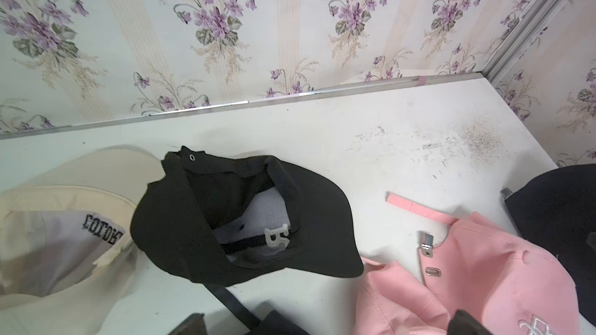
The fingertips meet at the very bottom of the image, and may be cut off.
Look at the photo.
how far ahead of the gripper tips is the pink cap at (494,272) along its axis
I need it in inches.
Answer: 6.7in
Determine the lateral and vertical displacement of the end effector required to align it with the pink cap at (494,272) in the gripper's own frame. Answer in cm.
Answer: 21.1cm to the right, then 14.6cm down
